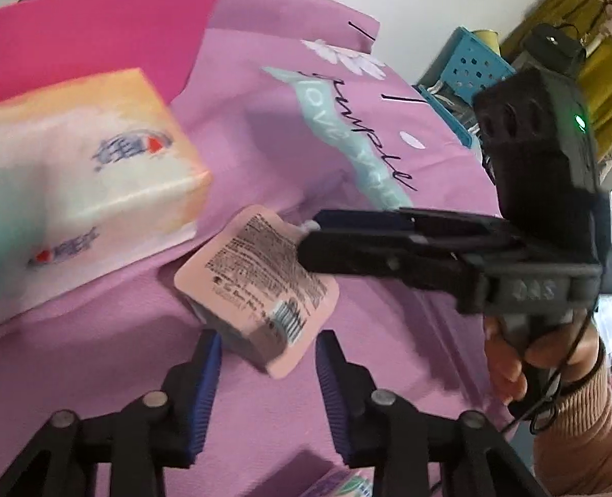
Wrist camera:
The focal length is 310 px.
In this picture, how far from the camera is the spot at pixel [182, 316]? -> about 0.13 m
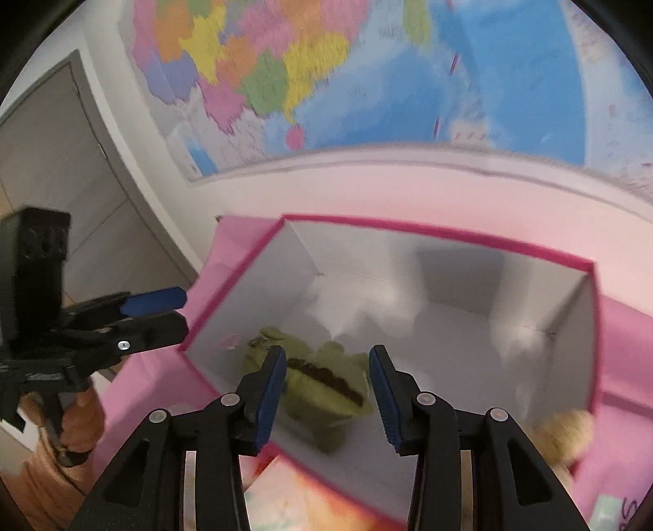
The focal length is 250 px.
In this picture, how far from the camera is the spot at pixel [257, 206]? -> about 0.41 m
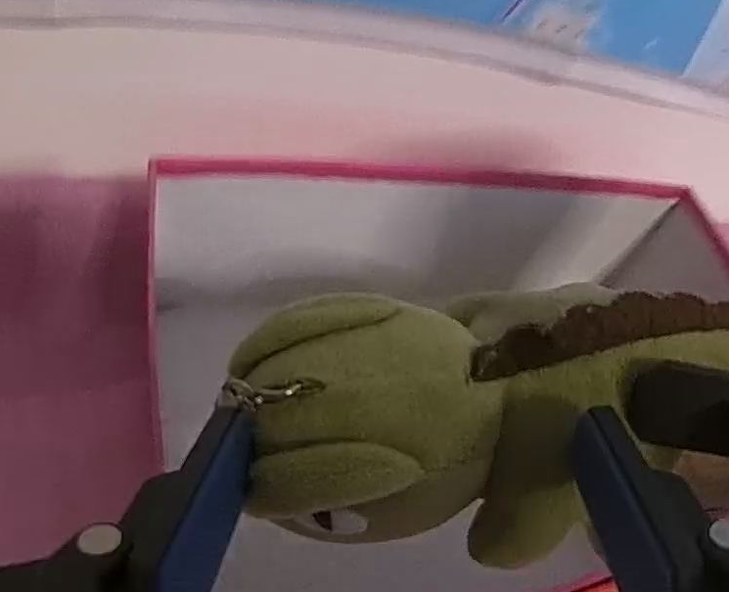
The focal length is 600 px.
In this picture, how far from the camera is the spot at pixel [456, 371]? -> about 0.12 m
